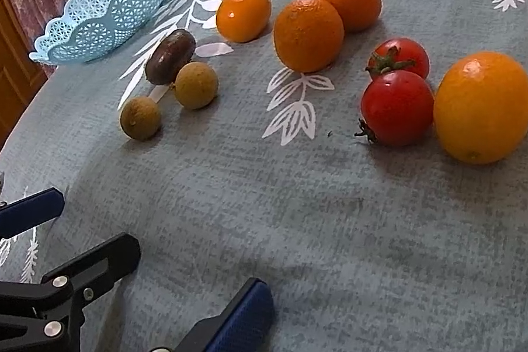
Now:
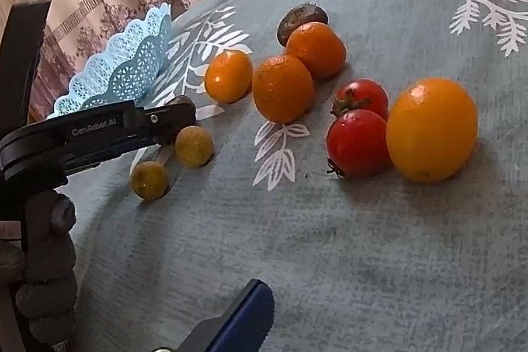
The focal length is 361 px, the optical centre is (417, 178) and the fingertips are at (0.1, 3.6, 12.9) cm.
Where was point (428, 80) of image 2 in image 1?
[485, 55]
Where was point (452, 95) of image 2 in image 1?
[515, 76]
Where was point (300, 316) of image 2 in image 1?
[318, 303]
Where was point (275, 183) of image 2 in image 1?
[290, 138]
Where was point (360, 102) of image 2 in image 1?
[403, 63]
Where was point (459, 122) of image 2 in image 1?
[519, 105]
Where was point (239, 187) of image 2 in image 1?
[246, 138]
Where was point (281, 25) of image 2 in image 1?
out of view
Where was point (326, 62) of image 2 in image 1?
[360, 14]
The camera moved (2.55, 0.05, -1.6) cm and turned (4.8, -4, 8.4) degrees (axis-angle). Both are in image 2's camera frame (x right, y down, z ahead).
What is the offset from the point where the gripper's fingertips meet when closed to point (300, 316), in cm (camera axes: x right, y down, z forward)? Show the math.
Same point in image 1: (318, 303)
Lens distortion: too large to triangulate
Depth by eye ~ 12.3 cm
Right of the camera ~ -4.4 cm
Down from the camera ~ 5.2 cm
Offset = (right, down, depth) - fingertips = (-4.4, 5.2, 12.3) - (0.1, 3.6, 12.9) = (-4.5, 1.6, -0.6) cm
Between the fingers? maybe
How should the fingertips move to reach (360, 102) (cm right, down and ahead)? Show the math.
Same point in image 1: (403, 63)
Lens distortion: small
Corrected for the turn = (403, 63) rotated by (-4.8, 4, -8.4) degrees = (414, 97)
Shift in x = 414 - 360 = 54 px
Pixels from centre = 414 - 417 = -3 px
Depth = (focal length * move right - pixels from centre * move ahead) / shift = (361 * 2.55 - (-3) * (-1.6)) / 54 = (920.55 - 4.8) / 54 = 915.75 / 54 = 17.0 cm
Right of the camera = (x - centre x) * depth / focal length = (360 - 417) * 17.0 / 361 = -2.7 cm
Down from the camera = (y - centre y) * depth / focal length = (102 - 178) * 17.0 / 361 = -3.6 cm
Offset = (right, down, depth) - fingertips = (-2.7, -3.6, 17.0) - (0.1, 3.6, 12.9) = (-2.8, -7.2, 4.1) cm
Between the fingers? no
